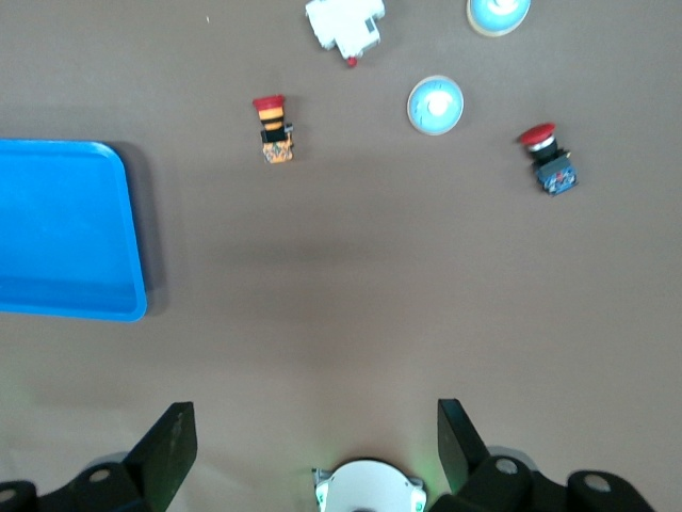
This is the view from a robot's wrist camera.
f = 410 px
In the left-right direction, how far is the blue bell at [493, 18] from the fingers?
=> Around 171 millimetres right.
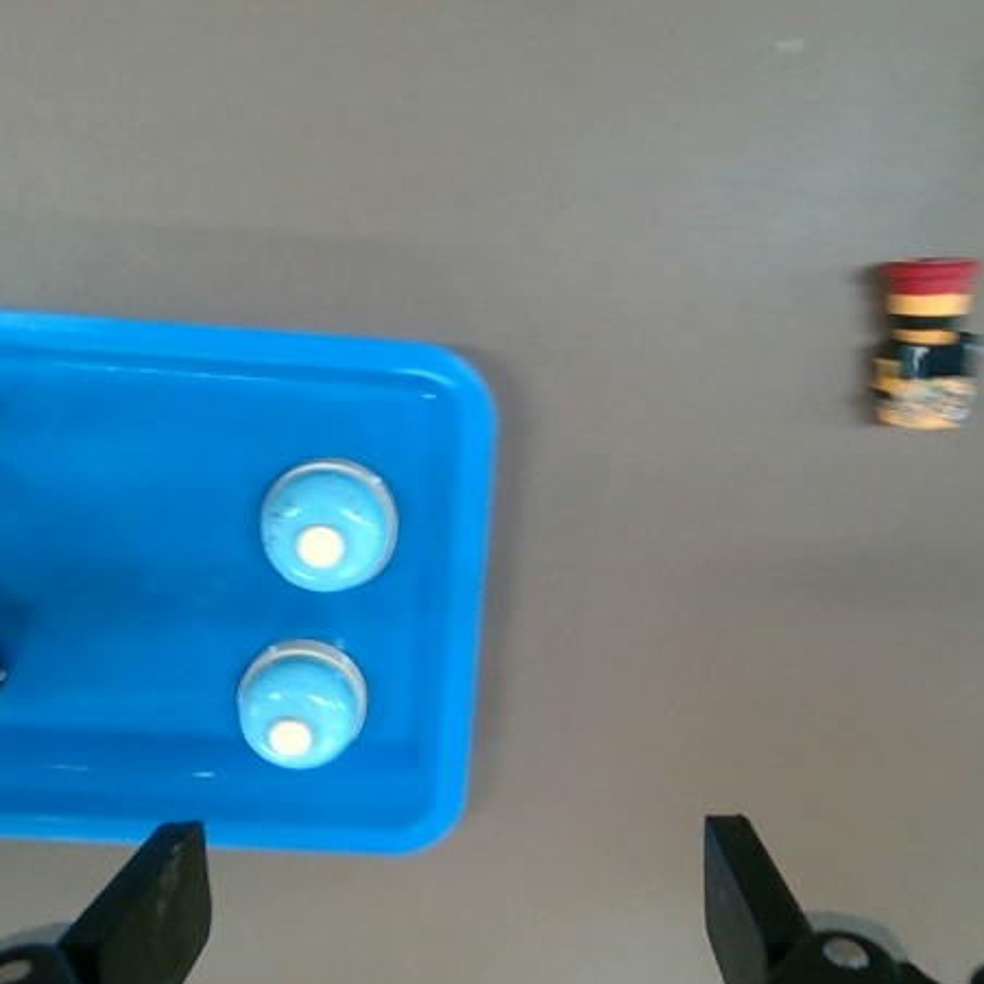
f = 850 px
In the left-right direction, how far is the tray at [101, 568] from the fingers?
=> Around 191 millimetres left.
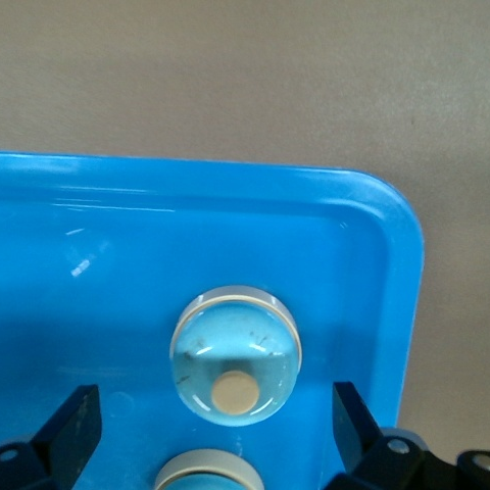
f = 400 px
In the left-right direction, how far is the tray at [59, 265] from the fingers?
=> Around 79 millimetres left.
